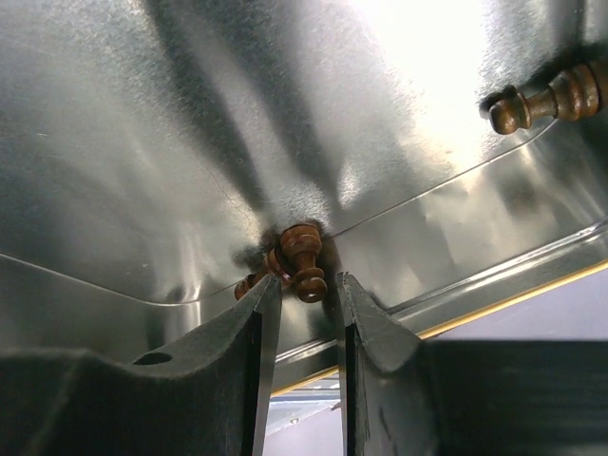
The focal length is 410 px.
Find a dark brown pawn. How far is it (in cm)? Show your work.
Location: (300, 241)
Edge pixels: (298, 225), (311, 302)
Size in pixels = sqrt((311 - 298)^2 + (302 - 225)^2) = 78 px
Actual size ≈ 2.9 cm
Distance from the camera = focal length * actual size / size in pixels = 410 * 2.9 / 78 = 15.2 cm
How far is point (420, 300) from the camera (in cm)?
14.2
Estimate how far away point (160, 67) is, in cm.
9.3
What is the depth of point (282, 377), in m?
0.150
